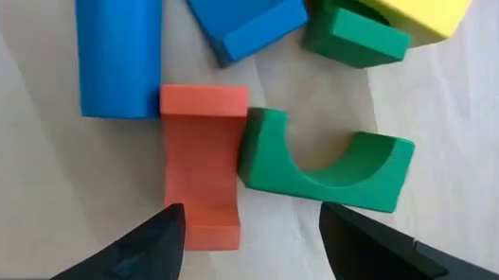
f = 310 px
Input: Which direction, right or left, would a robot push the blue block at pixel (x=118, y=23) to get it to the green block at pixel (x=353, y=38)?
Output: Right.
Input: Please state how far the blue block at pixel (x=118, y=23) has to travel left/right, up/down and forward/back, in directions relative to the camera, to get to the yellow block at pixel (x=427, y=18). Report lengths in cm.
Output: 10.3 cm right, 0.4 cm up, 0.5 cm forward.
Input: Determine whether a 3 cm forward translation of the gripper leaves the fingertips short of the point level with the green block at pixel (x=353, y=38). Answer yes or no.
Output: No.
